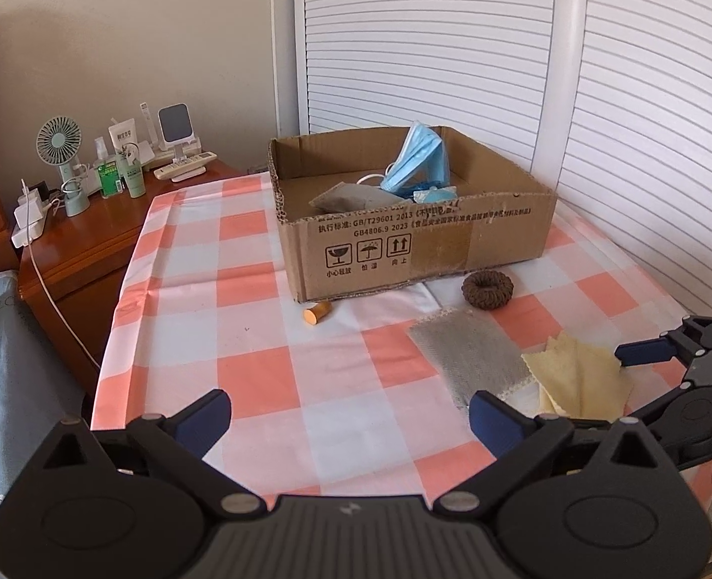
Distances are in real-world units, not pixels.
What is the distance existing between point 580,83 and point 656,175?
169mm

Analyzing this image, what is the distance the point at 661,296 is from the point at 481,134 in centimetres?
44.3

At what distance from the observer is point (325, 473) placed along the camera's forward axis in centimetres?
19.7

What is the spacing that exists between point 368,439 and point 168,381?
150 mm

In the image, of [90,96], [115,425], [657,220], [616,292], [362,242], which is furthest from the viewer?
[90,96]

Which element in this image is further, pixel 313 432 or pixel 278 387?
pixel 278 387

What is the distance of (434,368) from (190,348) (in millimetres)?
185

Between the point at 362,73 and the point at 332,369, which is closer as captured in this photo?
the point at 332,369

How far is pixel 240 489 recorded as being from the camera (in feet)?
0.203

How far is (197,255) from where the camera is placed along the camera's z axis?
0.365 metres

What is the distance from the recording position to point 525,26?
450 millimetres

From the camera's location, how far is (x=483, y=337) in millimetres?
273

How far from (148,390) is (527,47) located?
2.230ft

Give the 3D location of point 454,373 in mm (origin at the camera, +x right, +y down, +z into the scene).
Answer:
(66, 56, 240)

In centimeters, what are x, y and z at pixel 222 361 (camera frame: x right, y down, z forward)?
(-9.9, 5.3, 26.1)

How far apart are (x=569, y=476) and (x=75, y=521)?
9.5cm

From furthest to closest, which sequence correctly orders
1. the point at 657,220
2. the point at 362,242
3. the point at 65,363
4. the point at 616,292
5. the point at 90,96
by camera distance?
the point at 90,96 > the point at 65,363 > the point at 657,220 > the point at 616,292 > the point at 362,242

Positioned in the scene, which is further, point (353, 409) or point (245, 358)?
point (245, 358)

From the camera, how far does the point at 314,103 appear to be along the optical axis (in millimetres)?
975

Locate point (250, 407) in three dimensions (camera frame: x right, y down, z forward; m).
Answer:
(-0.070, 0.078, 0.232)

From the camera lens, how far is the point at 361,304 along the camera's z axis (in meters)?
0.309

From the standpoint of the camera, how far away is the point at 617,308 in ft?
0.975

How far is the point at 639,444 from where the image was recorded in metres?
0.068
